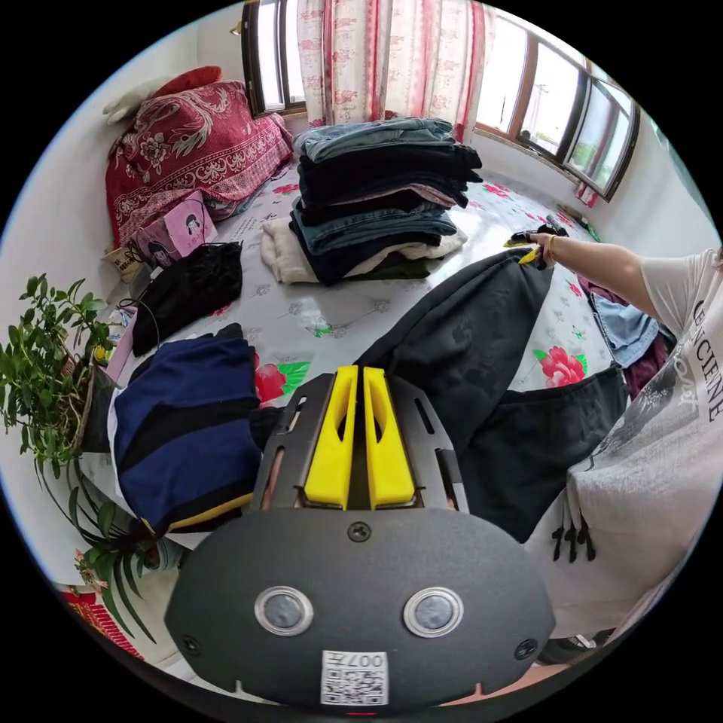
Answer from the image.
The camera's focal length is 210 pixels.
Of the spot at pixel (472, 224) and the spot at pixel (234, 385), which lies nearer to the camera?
The spot at pixel (234, 385).
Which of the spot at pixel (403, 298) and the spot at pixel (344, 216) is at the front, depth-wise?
The spot at pixel (344, 216).
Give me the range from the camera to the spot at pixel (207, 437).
24.2 cm.
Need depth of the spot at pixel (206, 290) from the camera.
42.1 cm.
